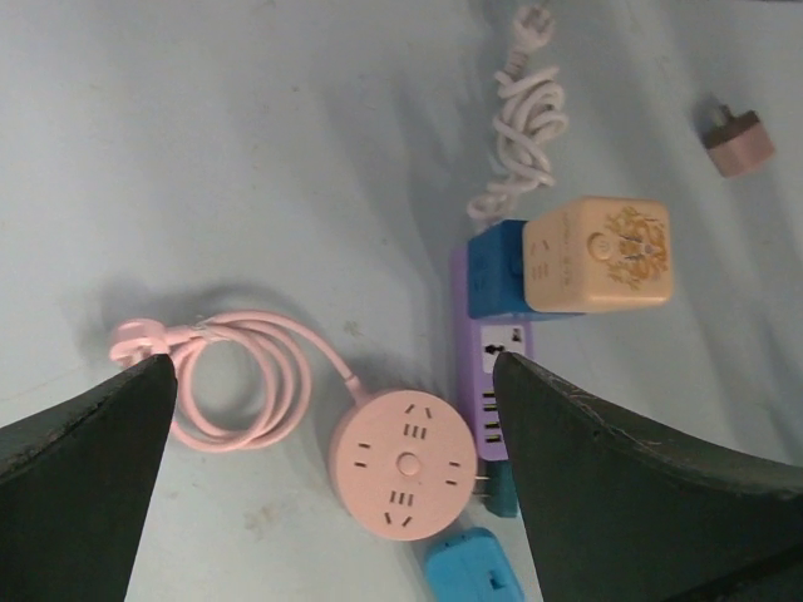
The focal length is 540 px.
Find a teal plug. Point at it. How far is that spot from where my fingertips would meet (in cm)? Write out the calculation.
Where the fingertips would meet: pixel (333, 366), depth ≈ 14.9 cm
Teal plug: pixel (503, 504), depth ≈ 38.2 cm
Forward = object depth - fingertip depth = 38.2 - 14.9 = 23.3 cm
Right of the fingertips ≈ 11.7 cm
Down from the fingertips ≈ 12.7 cm
Distance = √(forward² + right² + down²) = √(23.3² + 11.7² + 12.7²) = 29.0 cm
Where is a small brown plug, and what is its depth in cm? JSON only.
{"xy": [739, 144], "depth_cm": 46.2}
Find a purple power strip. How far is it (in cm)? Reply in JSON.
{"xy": [492, 335], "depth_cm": 38.9}
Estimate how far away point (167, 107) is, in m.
0.391
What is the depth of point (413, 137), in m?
0.428
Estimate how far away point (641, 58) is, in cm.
48.3
